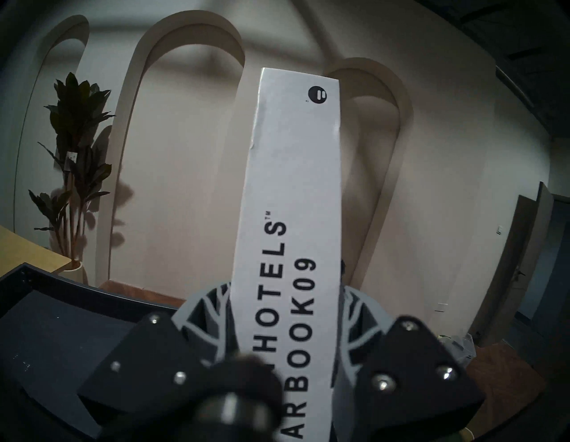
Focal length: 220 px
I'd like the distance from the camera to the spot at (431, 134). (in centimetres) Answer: roughly 152.4 centimetres
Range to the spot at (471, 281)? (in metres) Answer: roughly 2.095 metres
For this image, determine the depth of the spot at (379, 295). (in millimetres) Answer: roughly 1747 millimetres
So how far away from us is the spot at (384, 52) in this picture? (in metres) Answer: roughly 1.373 metres
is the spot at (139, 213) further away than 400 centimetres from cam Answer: no
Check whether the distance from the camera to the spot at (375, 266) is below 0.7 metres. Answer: no
